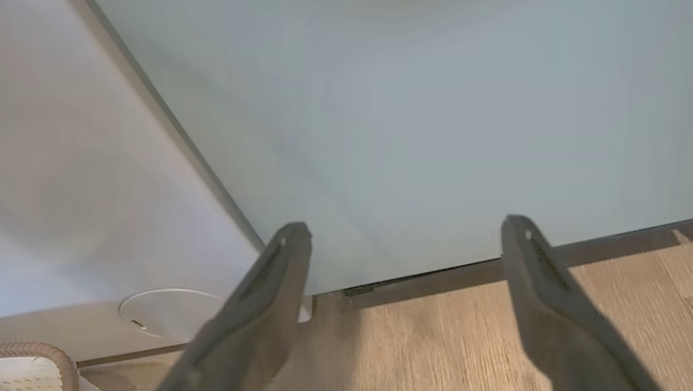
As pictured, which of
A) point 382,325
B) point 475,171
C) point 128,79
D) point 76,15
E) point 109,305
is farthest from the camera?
point 382,325

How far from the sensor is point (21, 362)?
43.7 cm

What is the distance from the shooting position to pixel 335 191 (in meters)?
0.334

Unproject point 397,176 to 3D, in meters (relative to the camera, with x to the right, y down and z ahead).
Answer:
(0.036, -0.013, 0.325)

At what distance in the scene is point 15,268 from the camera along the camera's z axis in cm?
39.3

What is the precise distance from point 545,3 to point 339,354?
15.28 inches

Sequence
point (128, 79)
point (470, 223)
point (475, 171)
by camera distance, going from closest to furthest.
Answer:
1. point (128, 79)
2. point (475, 171)
3. point (470, 223)

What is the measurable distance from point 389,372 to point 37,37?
0.388 metres

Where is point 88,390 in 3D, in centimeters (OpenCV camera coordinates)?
(-20.6, 15.6, 40.4)

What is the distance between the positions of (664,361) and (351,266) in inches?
11.90

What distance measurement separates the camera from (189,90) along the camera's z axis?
264 millimetres

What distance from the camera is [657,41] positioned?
0.820 feet

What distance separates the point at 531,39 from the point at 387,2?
85 millimetres

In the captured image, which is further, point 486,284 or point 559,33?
point 486,284

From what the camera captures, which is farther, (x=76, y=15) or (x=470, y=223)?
(x=470, y=223)

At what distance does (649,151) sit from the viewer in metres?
0.321

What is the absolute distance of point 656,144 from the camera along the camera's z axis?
1.033 ft

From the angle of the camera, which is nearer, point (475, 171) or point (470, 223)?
point (475, 171)

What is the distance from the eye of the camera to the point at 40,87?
26.0 cm

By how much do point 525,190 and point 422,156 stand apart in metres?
0.095

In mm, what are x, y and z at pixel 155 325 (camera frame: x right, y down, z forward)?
(-181, 124, 477)

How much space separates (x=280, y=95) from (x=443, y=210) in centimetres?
15.8

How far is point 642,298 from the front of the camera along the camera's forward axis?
442 mm
